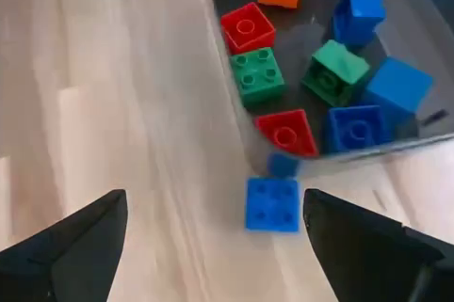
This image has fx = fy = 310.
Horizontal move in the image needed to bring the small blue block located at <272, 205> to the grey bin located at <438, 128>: right.
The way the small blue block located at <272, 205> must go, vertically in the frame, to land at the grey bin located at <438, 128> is up.
